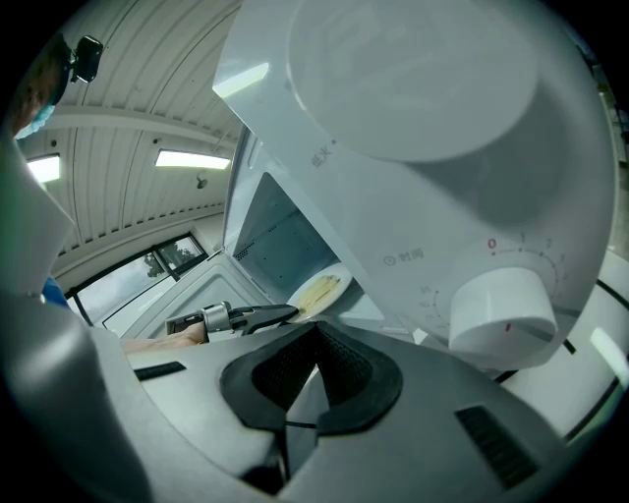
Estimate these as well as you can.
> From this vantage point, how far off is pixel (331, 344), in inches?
3.2
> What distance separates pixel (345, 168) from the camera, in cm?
4.0
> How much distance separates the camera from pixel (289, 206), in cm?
38.5
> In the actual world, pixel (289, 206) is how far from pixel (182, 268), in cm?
304.1
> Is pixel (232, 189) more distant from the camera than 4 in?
yes
